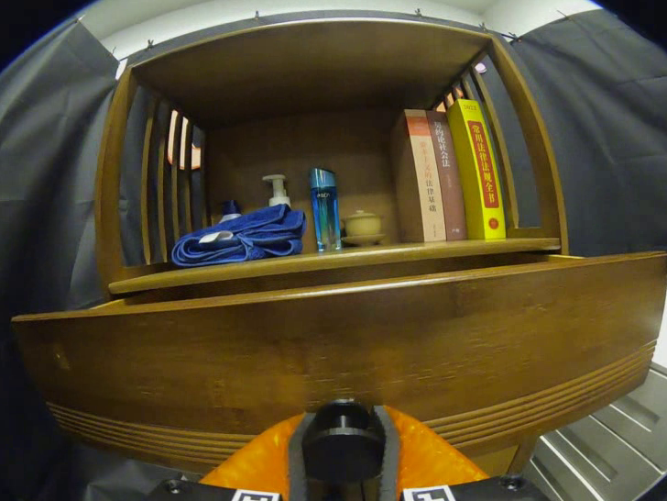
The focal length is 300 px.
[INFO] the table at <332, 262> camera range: 31.3 cm
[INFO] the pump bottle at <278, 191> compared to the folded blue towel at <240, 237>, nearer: the folded blue towel
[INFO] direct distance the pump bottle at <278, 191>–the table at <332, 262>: 40.6 cm
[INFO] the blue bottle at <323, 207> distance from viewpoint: 64.2 cm
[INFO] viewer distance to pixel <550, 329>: 14.1 cm
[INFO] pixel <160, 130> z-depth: 45.7 cm
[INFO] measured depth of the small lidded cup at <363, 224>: 60.3 cm
